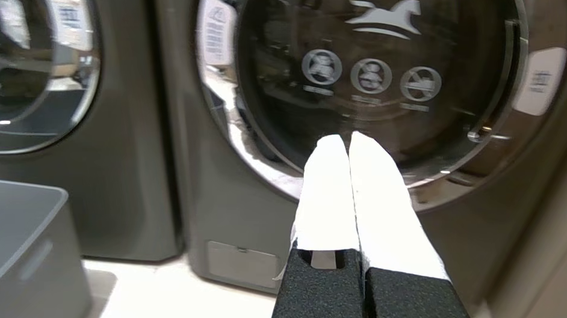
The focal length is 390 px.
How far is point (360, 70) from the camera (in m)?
0.585
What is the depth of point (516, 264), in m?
0.806
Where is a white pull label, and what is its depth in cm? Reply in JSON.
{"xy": [537, 92], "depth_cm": 56.3}
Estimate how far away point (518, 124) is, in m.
0.591
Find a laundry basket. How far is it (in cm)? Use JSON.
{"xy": [9, 300], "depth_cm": 56.0}
